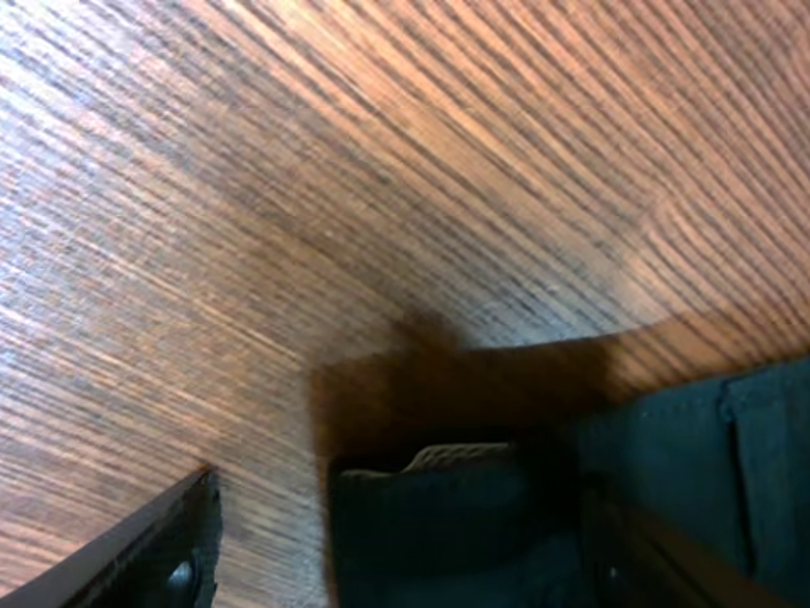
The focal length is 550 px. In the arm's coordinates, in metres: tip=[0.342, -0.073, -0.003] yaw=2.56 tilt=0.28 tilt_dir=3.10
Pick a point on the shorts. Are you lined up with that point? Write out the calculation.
Shorts: at (453, 532)
Where the gripper would land: (390, 476)
Offset right in the image ~ 0.012 m
Offset up in the image ~ -0.013 m
Image right, in the arm's axes = (cos(yaw), sin(yaw)) = (cos(2.56), sin(2.56)) = (-0.836, 0.549)
Image up, in the arm's axes = (-sin(yaw), cos(yaw)) = (-0.549, -0.836)
Move = offset right * image right + offset up * image up = 0.012 * (-0.836, 0.549) + (-0.013) * (-0.549, -0.836) = (-0.003, 0.017) m
New position = tip + move = (0.342, -0.073) + (-0.003, 0.017) = (0.339, -0.056) m
Length of the move = sqrt((-0.003)**2 + 0.017**2) = 0.017 m
Lined up (within 0.02 m)? 0.017 < 0.02, so yes
